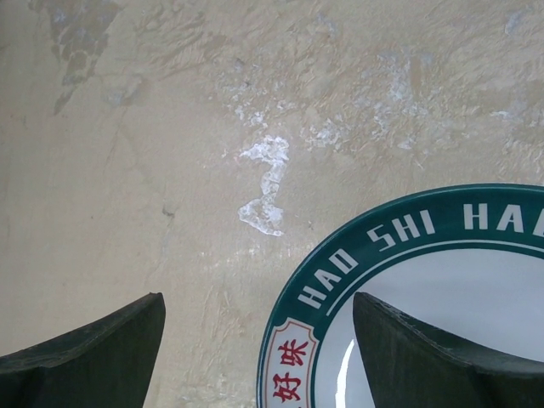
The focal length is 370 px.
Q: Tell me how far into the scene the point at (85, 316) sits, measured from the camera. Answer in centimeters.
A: 29.6 cm
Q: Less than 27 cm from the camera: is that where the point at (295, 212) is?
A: yes
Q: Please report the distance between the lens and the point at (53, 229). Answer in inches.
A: 12.9 in
